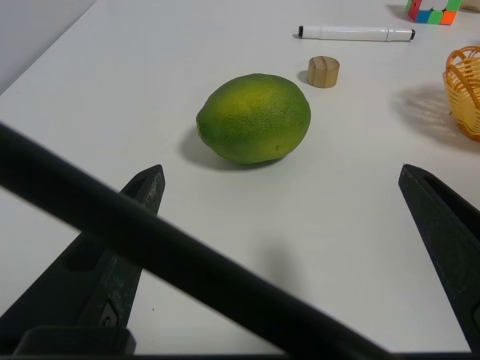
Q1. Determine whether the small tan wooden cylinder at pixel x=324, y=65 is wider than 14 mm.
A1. Yes.

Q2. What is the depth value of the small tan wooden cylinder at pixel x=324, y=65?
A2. 32.8 cm.

